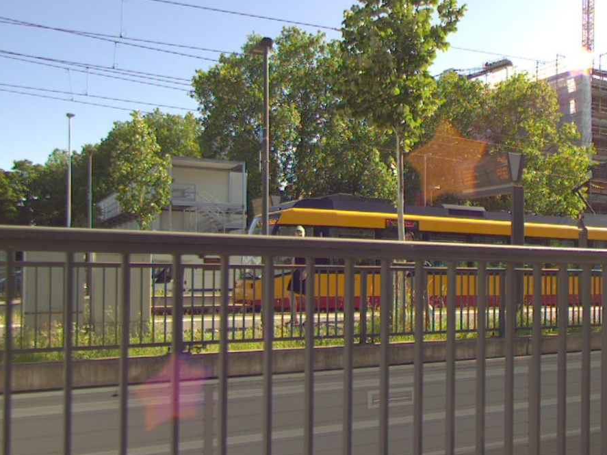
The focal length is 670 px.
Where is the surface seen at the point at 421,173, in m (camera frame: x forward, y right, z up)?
(51.56, 9.10, 4.00)

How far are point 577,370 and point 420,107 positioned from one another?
4.79 meters

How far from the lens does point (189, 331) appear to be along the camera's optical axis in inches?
316

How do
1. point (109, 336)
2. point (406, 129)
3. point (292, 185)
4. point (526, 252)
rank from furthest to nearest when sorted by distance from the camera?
point (292, 185) > point (406, 129) > point (109, 336) > point (526, 252)

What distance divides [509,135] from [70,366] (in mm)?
54864

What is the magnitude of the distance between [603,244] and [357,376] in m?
6.26

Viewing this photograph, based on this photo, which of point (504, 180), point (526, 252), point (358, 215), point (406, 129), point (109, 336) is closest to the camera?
point (526, 252)

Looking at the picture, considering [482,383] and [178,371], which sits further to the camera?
[482,383]

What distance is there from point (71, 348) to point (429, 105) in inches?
262

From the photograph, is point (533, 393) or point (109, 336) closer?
point (109, 336)

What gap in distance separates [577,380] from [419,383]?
3.08 meters

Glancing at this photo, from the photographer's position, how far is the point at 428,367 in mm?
8994

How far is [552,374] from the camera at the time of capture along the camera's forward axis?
10.1 meters

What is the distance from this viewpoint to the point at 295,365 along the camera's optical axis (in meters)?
8.15

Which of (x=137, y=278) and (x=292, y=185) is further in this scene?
(x=292, y=185)

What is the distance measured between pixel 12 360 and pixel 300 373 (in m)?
3.19

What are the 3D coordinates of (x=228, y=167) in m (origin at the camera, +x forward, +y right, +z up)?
(47.24, -5.16, 3.96)

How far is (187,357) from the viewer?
757 centimetres

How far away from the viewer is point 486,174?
14.0 meters

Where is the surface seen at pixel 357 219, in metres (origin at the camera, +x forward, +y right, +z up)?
(19.77, 1.61, 0.23)

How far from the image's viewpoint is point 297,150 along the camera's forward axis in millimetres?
56582

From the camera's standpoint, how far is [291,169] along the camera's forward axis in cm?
5892

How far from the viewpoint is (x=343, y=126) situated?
188 ft
